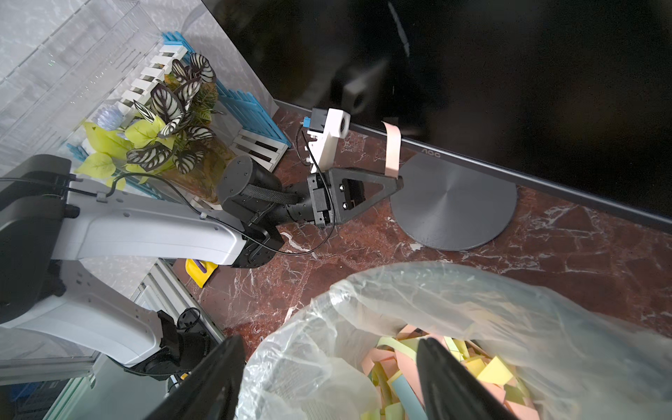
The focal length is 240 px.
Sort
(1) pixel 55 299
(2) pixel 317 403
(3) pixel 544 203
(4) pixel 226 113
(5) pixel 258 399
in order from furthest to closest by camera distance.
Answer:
(4) pixel 226 113 → (3) pixel 544 203 → (1) pixel 55 299 → (2) pixel 317 403 → (5) pixel 258 399

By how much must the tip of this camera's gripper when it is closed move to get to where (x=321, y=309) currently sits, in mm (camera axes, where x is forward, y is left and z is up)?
(68, 5, -13)

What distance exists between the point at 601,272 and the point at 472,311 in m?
0.297

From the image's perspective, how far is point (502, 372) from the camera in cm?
23.8

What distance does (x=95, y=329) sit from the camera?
0.281m

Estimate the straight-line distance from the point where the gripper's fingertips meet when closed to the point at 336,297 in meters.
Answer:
0.067

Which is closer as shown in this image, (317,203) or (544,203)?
(317,203)

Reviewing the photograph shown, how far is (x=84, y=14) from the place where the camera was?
438 millimetres

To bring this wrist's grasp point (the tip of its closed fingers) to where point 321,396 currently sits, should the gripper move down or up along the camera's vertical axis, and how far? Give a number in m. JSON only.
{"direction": "down", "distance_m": 0.092}

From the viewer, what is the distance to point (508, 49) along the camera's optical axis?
148 mm

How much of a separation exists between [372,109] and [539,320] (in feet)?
0.749

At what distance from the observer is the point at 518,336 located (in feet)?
0.523

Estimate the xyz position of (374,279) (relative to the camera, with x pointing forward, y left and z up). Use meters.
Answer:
(0.154, -0.030, -0.041)

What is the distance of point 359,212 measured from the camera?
286 millimetres

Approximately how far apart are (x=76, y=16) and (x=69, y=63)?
79 mm

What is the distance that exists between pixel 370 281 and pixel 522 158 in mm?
180

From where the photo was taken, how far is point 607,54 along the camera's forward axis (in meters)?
0.124

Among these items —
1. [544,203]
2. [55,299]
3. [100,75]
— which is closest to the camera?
[55,299]

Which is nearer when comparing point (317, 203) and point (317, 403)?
point (317, 403)

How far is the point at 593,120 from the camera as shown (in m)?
0.155

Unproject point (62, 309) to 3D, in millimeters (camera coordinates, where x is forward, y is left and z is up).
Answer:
(244, 276, -95)

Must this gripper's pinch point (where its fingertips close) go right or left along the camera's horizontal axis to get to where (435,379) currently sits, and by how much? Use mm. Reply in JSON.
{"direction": "right", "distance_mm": 35}

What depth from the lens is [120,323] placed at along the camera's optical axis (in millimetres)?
302

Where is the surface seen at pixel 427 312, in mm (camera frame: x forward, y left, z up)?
(172, -72, -68)

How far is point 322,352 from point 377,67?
23.2 cm

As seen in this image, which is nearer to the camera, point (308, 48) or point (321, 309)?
point (321, 309)

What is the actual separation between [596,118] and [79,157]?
705 millimetres
